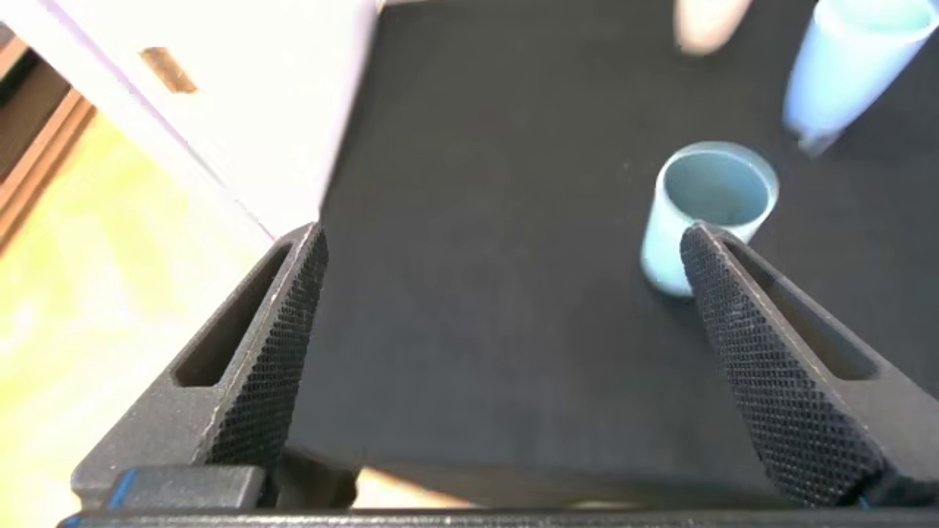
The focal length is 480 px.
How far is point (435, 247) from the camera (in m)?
0.444
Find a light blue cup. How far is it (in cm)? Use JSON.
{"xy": [715, 182], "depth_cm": 33.9}
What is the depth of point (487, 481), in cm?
34.8
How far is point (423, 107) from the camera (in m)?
0.557
